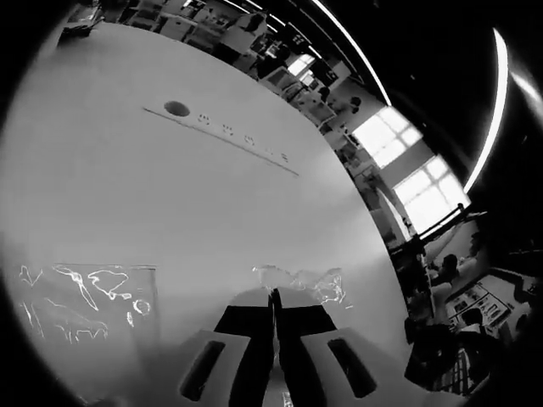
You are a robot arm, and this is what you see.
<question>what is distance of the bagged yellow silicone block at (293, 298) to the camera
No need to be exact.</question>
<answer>85 millimetres.</answer>
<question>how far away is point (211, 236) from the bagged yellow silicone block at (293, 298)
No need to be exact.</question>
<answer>93 millimetres.</answer>
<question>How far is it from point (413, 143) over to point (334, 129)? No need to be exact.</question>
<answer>2740 millimetres.</answer>
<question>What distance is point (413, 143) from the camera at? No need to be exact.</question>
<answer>3680 millimetres.</answer>
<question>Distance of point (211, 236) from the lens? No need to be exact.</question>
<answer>148 millimetres.</answer>
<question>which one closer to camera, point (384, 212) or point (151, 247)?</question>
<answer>Point (151, 247).</answer>
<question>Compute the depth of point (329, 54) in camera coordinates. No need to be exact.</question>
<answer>4687 millimetres.</answer>
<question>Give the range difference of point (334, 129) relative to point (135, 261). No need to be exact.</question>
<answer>3093 millimetres.</answer>
